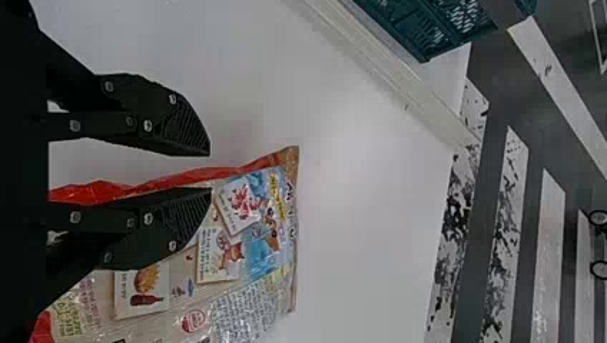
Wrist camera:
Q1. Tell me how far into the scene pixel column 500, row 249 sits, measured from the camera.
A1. Around 217.6 cm.

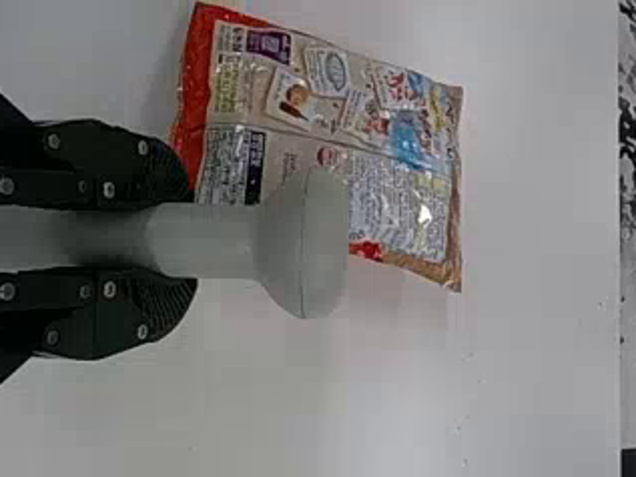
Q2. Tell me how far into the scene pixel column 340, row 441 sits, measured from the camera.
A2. Around 32.2 cm.

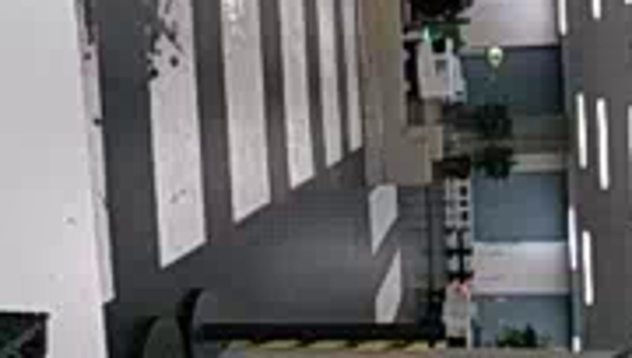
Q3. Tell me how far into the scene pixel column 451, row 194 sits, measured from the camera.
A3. Around 1316.2 cm.

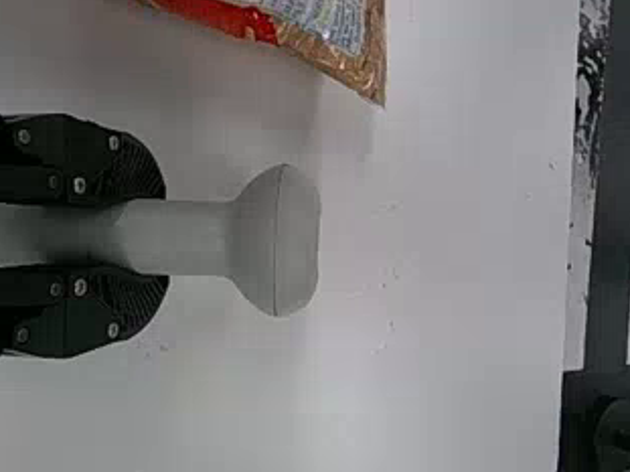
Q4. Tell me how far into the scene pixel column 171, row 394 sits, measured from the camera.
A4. Around 25.0 cm.

